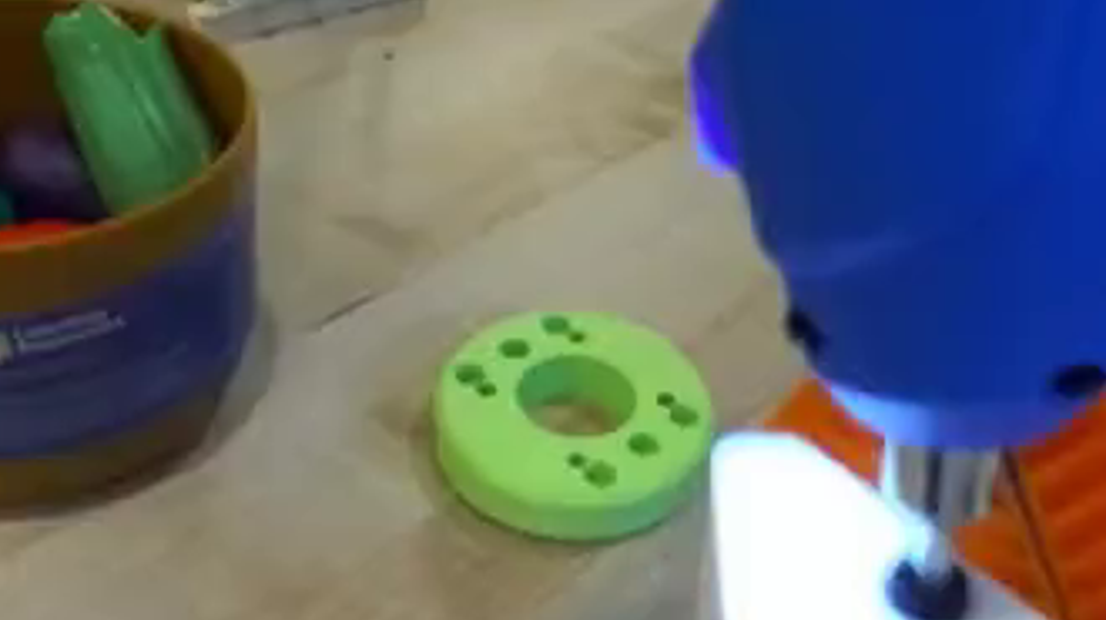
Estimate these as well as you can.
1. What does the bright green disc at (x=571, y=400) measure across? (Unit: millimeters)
about 85 mm
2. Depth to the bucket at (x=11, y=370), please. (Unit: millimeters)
about 304 mm
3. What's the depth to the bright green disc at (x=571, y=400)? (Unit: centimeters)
about 40.7 cm
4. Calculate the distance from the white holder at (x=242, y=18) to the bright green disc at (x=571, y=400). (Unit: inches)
about 11.3 in
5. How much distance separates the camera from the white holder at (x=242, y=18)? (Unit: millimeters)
about 575 mm
